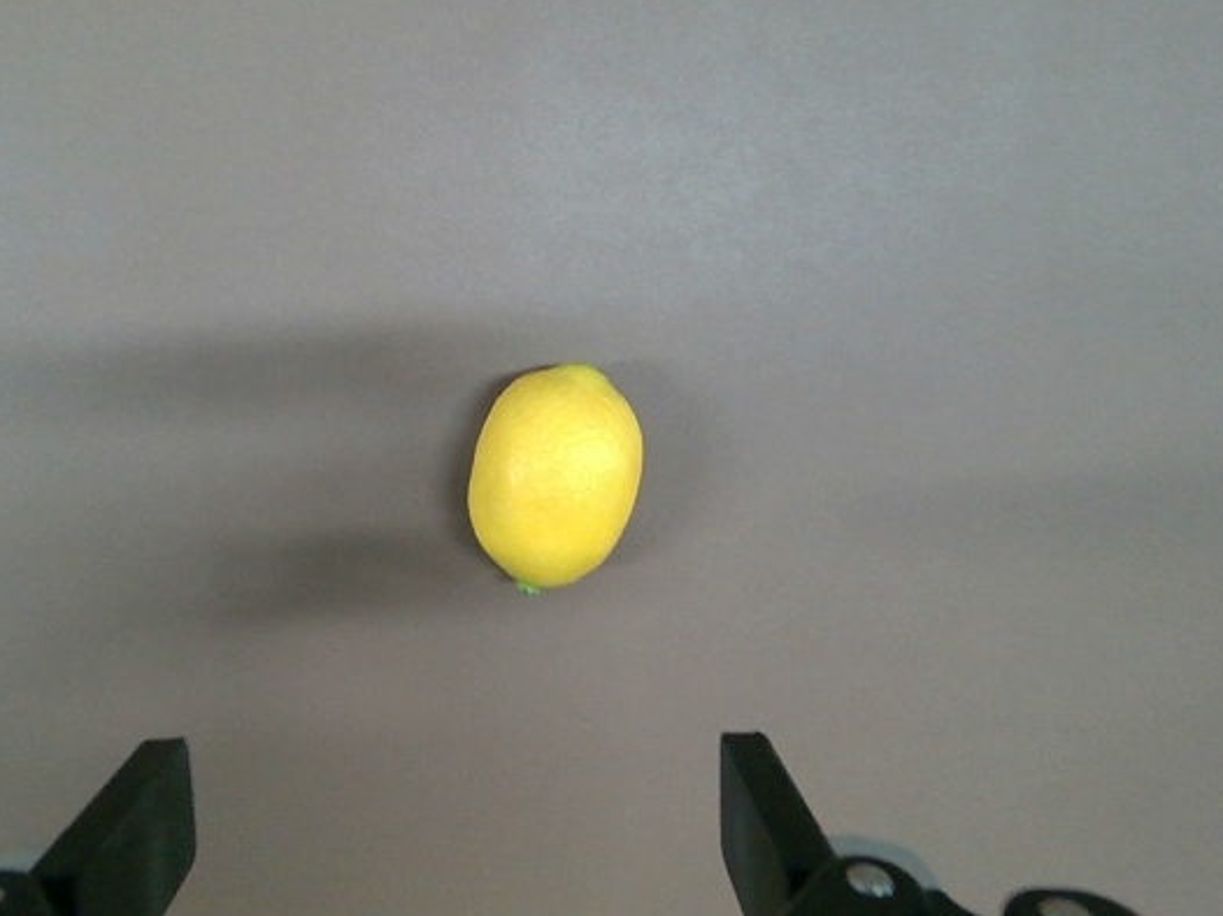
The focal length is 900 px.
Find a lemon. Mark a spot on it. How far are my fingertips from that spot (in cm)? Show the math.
Where the fingertips would meet: pixel (458, 747), depth ≈ 16.4 cm
Lemon: pixel (554, 473), depth ≈ 31.5 cm
Forward = object depth - fingertip depth = 31.5 - 16.4 = 15.1 cm
Right of the fingertips ≈ 2.4 cm
Down from the fingertips ≈ -4.1 cm
Straight-line distance = sqrt(forward^2 + right^2 + down^2) = sqrt(15.1^2 + 2.4^2 + (-4.1)^2) = 15.8 cm
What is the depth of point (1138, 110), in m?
0.35
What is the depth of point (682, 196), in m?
0.36
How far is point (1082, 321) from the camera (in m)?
0.36
